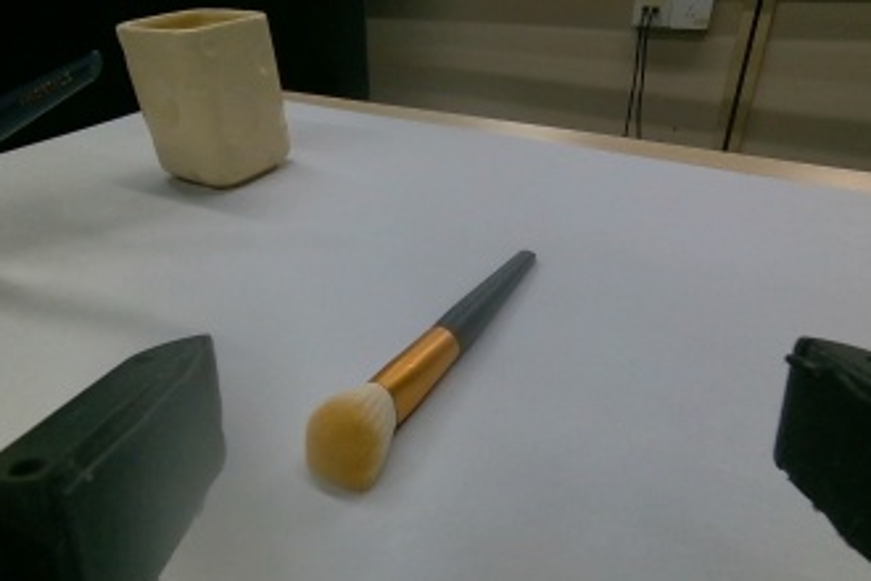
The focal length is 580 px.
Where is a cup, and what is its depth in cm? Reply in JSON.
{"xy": [199, 51], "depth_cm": 36.6}
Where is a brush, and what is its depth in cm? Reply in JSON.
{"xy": [357, 415], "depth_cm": 19.1}
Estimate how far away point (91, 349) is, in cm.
26.8
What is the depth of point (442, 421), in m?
0.221
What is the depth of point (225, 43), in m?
0.377
